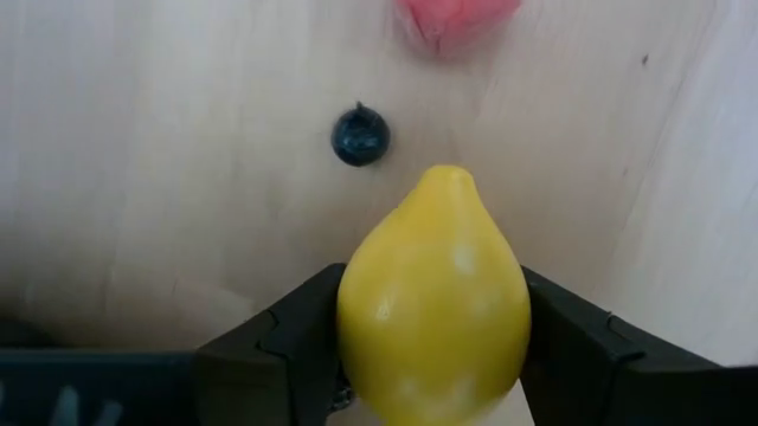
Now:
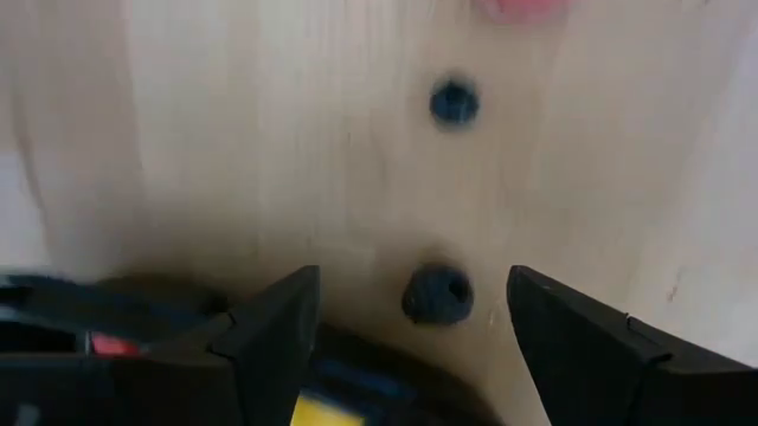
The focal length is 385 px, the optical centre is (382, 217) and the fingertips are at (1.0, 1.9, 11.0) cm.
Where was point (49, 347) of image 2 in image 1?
out of view
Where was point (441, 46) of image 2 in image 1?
[356, 75]
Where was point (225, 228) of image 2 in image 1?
[72, 254]
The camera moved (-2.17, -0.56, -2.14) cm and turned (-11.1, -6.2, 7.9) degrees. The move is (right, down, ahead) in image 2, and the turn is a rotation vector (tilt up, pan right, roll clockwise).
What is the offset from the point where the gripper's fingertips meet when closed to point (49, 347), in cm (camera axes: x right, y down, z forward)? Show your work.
In image 1: out of view, so can't triangulate
Estimated depth: about 12.6 cm
Right of the camera: about -11.1 cm
Down from the camera: about 4.3 cm
From the fingertips = (right, down, depth) - fingertips = (-11.1, 4.3, 12.6) - (1.0, 1.9, 11.0) = (-12.1, 2.4, 1.6) cm
Would the fingertips close on that exact spot? no
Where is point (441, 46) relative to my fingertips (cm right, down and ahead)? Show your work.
In image 1: (356, 75)
Lens distortion: small
Corrected for the turn = (356, 75) rotated by (11.1, 6.2, -7.9) degrees = (371, -14)
Shift in x = 371 - 441 = -70 px
Pixels from centre = 371 - 382 = -11 px
Depth = (focal length * move right - pixels from centre * move ahead) / shift = (385 * (-2.17) - (-11) * (-2.14)) / (-70) = (-835.45 - 23.54) / (-70) = -858.99 / (-70) = 12.3 cm
Right of the camera = (x - centre x) * depth / focal length = (441 - 382) * 12.3 / 385 = 1.9 cm
Down from the camera = (y - centre y) * depth / focal length = (46 - 217) * 12.3 / 385 = -5.5 cm
From the fingertips = (right, down, depth) - fingertips = (1.9, -5.5, 12.3) - (1.0, 1.9, 11.0) = (0.9, -7.4, 1.3) cm
Would the fingertips close on that exact spot? no
